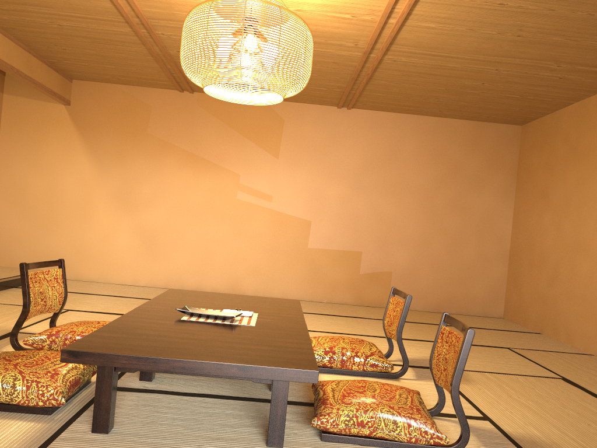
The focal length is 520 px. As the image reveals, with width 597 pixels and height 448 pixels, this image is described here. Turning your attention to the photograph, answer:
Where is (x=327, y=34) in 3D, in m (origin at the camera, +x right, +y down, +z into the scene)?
(0.23, -1.63, 4.20)

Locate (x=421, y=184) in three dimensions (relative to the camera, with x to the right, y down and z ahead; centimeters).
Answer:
(158, -64, 664)

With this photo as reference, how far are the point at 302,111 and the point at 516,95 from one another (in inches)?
99.1

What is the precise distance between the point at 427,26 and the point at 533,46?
35.3 inches

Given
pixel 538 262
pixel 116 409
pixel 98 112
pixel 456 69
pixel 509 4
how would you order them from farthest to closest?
1. pixel 98 112
2. pixel 538 262
3. pixel 456 69
4. pixel 509 4
5. pixel 116 409

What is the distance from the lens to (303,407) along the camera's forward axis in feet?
8.62

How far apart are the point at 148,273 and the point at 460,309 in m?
4.02

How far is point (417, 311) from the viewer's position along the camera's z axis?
6606mm

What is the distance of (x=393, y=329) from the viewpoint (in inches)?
140

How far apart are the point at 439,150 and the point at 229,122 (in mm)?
2699

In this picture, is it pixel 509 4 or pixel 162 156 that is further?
pixel 162 156

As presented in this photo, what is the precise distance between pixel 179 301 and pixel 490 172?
15.7ft

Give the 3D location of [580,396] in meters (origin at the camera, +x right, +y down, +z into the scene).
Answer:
(1.81, 1.04, 3.31)

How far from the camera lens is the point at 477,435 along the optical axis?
8.08 ft

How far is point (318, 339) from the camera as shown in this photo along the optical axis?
3561 mm

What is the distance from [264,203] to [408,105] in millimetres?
2128

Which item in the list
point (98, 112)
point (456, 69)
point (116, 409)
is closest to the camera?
point (116, 409)

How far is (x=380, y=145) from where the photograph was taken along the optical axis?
6614 millimetres

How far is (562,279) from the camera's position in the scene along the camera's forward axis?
17.7 feet

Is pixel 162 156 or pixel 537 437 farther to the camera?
pixel 162 156

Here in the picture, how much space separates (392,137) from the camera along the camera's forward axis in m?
6.62

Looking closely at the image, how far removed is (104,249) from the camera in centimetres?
651

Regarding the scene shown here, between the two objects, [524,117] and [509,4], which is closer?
[509,4]
